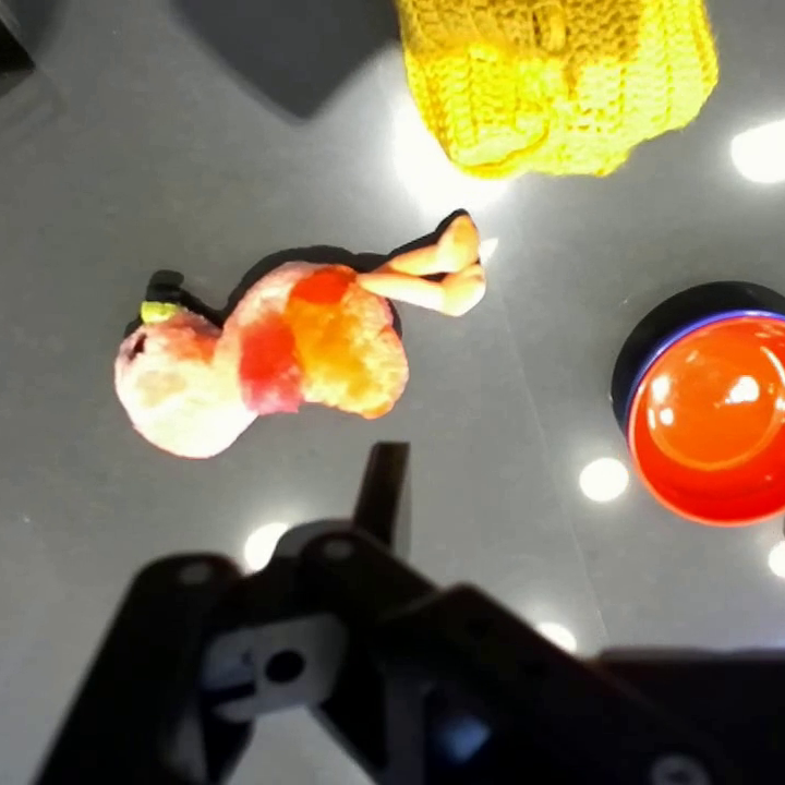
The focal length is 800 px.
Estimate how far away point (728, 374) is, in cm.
51.9
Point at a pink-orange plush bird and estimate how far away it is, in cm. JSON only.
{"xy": [303, 347], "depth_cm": 43.8}
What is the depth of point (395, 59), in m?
0.442
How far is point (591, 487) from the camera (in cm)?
57.1
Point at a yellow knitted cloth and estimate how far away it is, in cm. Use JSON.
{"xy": [551, 80], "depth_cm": 41.5}
